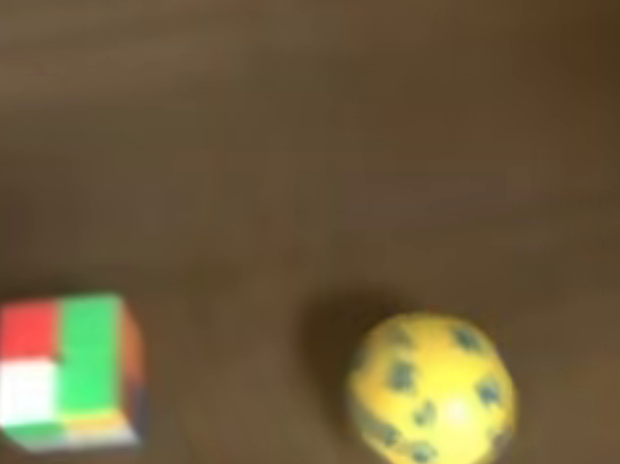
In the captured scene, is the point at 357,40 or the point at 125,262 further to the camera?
the point at 357,40

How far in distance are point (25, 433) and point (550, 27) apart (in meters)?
0.352

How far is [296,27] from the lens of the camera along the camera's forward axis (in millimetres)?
490

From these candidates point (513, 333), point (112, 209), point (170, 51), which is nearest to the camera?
point (513, 333)

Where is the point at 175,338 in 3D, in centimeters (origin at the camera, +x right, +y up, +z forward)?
(-6.3, -4.9, 41.0)

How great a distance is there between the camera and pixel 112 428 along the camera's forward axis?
0.363 meters

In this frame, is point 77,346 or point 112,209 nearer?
point 77,346

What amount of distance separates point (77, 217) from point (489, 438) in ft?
0.744

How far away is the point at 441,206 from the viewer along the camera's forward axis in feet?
1.445

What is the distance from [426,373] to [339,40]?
0.224m

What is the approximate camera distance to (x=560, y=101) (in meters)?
0.469

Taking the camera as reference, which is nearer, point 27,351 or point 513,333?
point 27,351

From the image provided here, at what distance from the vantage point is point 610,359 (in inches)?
16.01

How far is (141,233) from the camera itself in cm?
43.3

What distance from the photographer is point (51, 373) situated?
0.351m

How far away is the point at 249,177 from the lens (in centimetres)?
44.7

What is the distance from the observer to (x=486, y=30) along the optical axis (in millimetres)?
490

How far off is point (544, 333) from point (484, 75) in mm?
151

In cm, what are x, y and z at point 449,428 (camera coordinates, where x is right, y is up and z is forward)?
(5.3, -7.3, 33.3)

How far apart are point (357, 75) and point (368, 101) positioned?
19mm

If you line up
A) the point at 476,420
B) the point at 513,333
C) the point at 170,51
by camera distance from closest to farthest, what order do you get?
the point at 476,420 < the point at 513,333 < the point at 170,51

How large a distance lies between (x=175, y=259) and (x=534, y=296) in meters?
0.176

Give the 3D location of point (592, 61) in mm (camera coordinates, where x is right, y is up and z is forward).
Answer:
(162, 98, 481)
